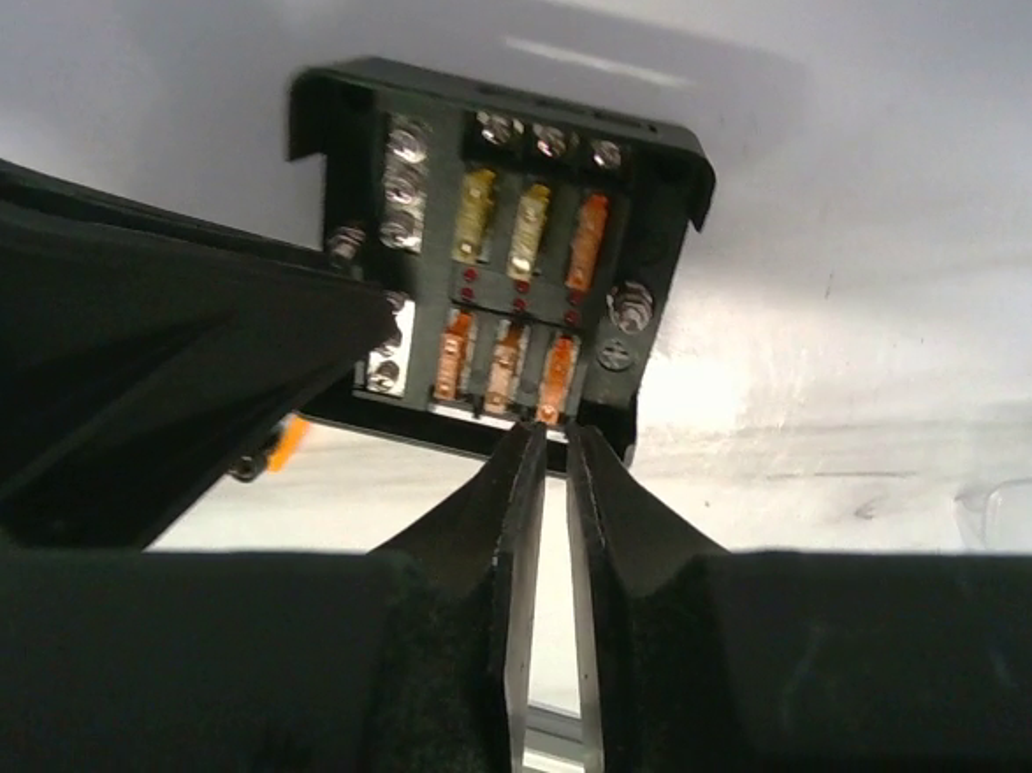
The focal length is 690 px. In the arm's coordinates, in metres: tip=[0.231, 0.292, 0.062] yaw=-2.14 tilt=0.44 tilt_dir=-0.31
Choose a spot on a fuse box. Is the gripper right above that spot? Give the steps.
Fuse box: pixel (661, 194)
Going straight down, the gripper lands at: (556, 385)
Offset right in the picture ≈ 0.023 m
Offset up in the picture ≈ 0.048 m
Picture right, in the arm's axes = (cos(yaw), sin(yaw)) = (cos(-2.14), sin(-2.14)) = (-0.539, -0.842)
Picture up, in the arm's axes = (-sin(yaw), cos(yaw)) = (0.842, -0.539)
Move = offset right · picture right + offset up · picture up = 0.023 · (-0.539, -0.842) + 0.048 · (0.842, -0.539) = (0.028, -0.045) m
New position = tip + move = (0.231, 0.292) + (0.028, -0.045) = (0.259, 0.247) m
Distance to move = √(0.028² + (-0.045)²) = 0.053 m
Lined up (within 0.02 m)? 0.053 ≥ 0.02, so no
